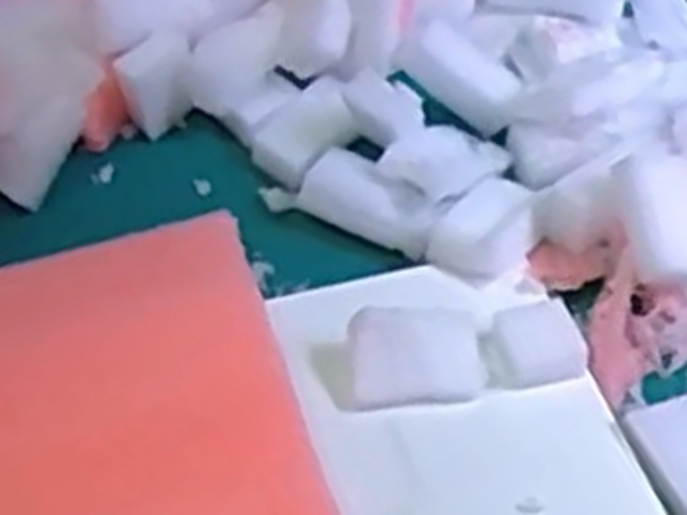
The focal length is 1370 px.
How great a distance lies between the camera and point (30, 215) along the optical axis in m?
0.502

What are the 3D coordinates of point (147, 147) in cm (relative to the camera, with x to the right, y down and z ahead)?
(-7.7, -4.3, 53.3)

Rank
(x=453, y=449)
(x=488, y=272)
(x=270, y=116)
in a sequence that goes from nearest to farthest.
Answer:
(x=453, y=449) < (x=488, y=272) < (x=270, y=116)

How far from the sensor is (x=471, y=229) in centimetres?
48.2

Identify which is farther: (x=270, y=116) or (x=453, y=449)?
(x=270, y=116)

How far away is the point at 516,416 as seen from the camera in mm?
438

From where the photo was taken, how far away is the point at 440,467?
0.426 metres

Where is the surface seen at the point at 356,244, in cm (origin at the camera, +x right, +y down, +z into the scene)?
(0.4, -0.5, 48.8)

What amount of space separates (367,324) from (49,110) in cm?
14.2

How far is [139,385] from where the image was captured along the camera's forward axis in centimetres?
41.0

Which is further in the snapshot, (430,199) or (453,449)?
(430,199)

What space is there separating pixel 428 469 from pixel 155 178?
166 millimetres

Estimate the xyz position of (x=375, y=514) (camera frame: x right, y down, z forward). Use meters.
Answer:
(0.009, 0.076, 0.416)

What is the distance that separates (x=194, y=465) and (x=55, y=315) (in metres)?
0.066

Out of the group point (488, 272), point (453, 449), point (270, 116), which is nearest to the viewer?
point (453, 449)

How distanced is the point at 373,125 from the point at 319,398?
0.108 meters

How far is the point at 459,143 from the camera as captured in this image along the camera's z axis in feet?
1.676

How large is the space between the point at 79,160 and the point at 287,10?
100mm

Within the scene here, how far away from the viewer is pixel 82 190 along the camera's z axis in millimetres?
509

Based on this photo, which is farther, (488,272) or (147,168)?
(147,168)

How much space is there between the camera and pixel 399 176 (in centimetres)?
49.1

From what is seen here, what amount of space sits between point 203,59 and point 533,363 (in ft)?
0.544

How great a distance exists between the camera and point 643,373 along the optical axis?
45.8 cm
